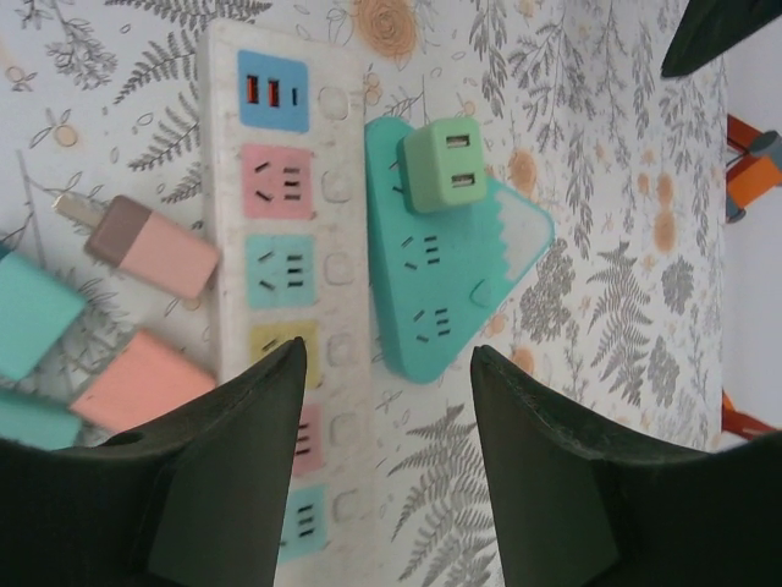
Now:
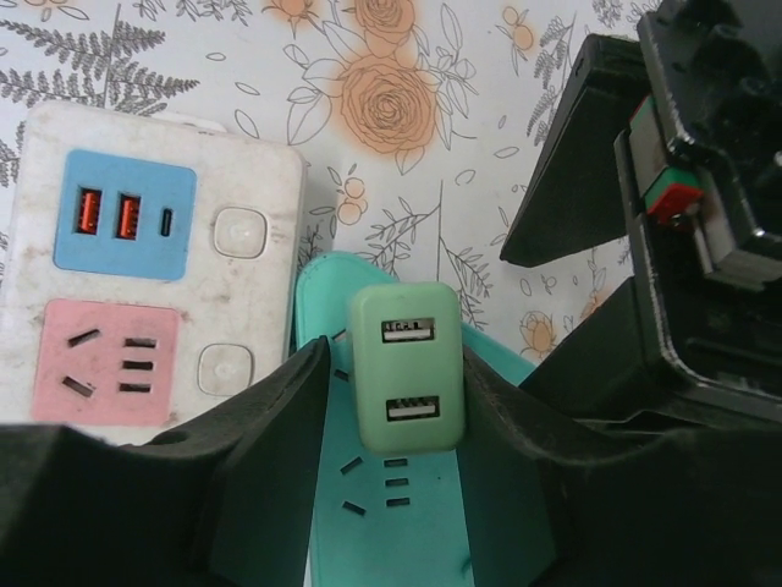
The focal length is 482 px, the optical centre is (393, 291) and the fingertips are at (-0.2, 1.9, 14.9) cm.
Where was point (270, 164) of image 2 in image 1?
[345, 60]
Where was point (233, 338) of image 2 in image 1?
[339, 167]
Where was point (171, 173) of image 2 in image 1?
[294, 65]
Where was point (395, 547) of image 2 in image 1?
[434, 286]
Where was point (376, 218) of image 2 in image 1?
[388, 100]
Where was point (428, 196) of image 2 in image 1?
[415, 85]
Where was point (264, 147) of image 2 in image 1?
[340, 49]
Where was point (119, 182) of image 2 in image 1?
[267, 71]
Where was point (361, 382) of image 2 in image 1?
[437, 171]
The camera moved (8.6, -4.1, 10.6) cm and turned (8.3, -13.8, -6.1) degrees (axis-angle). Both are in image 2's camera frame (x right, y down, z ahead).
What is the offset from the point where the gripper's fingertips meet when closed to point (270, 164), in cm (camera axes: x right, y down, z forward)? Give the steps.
Same point in image 1: (345, 60)
Lens distortion: small
Corrected for the turn = (345, 60) rotated by (-8.3, 13.8, 6.1) degrees = (481, 142)
Disparity in x = 481 - 270 = 211 px
Pixels from centre = 481 - 393 = 88 px
Depth = (focal length * move right - pixels from centre * move ahead) / disparity = (482 * 8.6 - 88 * 10.6) / 211 = (4145.2 - 932.8) / 211 = 3212.4 / 211 = 15.2 cm
Right of the camera = (x - centre x) * depth / focal length = (270 - 393) * 15.2 / 482 = -3.9 cm
Down from the camera = (y - centre y) * depth / focal length = (164 - 291) * 15.2 / 482 = -4.0 cm
Offset = (right, down, depth) - fingertips = (-3.9, -4.0, 15.2) - (-0.2, 1.9, 14.9) = (-3.7, -5.9, 0.3) cm
Between the fingers? no
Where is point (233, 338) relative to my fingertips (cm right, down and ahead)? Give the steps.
Same point in image 1: (339, 167)
Lens distortion: small
Corrected for the turn = (339, 167) rotated by (-8.3, 13.8, 6.1) degrees = (465, 240)
Disparity in x = 465 - 233 = 232 px
Pixels from centre = 465 - 393 = 72 px
Depth = (focal length * move right - pixels from centre * move ahead) / disparity = (482 * 8.6 - 72 * 10.6) / 232 = (4145.2 - 763.2) / 232 = 3382 / 232 = 14.6 cm
Right of the camera = (x - centre x) * depth / focal length = (233 - 393) * 14.6 / 482 = -4.8 cm
Down from the camera = (y - centre y) * depth / focal length = (338 - 291) * 14.6 / 482 = 1.4 cm
Offset = (right, down, depth) - fingertips = (-4.8, 1.4, 14.6) - (-0.2, 1.9, 14.9) = (-4.6, -0.5, -0.3) cm
Between the fingers? maybe
